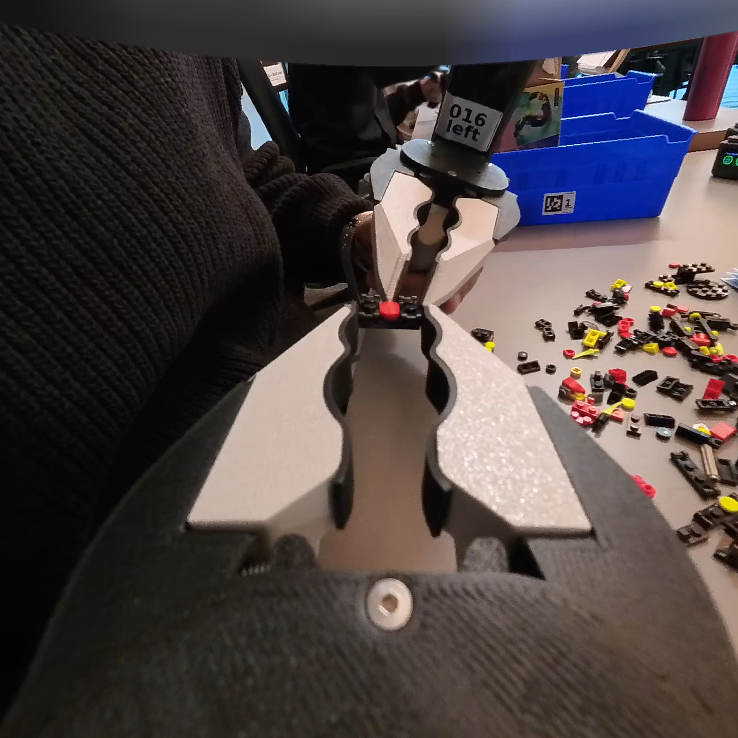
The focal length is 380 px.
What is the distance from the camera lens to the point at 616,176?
448mm

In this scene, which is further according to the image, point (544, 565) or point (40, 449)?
point (40, 449)

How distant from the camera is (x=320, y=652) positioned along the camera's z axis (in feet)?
0.160

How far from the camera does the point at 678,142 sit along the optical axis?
40.9cm

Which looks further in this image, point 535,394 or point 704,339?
point 704,339

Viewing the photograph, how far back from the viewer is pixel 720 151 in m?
0.530

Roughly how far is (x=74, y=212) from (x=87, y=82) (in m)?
0.049

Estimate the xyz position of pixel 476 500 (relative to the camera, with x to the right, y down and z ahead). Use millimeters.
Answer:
(19, 22, 68)

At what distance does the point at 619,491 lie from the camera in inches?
2.68

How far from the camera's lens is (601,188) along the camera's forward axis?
46.3 centimetres

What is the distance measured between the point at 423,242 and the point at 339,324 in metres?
0.154

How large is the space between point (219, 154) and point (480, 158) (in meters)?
0.167

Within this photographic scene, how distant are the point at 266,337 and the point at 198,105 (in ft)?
0.457

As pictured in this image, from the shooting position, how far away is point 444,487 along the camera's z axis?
72mm

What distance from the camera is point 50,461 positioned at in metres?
0.141

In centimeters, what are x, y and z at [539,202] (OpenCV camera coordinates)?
(23.5, -23.1, 49.3)

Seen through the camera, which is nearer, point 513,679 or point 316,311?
point 513,679

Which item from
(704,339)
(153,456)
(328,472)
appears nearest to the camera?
(328,472)

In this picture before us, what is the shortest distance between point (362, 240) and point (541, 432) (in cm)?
26.7

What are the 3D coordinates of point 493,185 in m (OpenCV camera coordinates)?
(0.077, -0.115, 0.222)

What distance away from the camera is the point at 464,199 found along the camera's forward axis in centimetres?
20.9

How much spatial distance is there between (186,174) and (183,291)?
0.052 meters

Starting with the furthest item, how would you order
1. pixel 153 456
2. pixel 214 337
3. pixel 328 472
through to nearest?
pixel 214 337, pixel 153 456, pixel 328 472
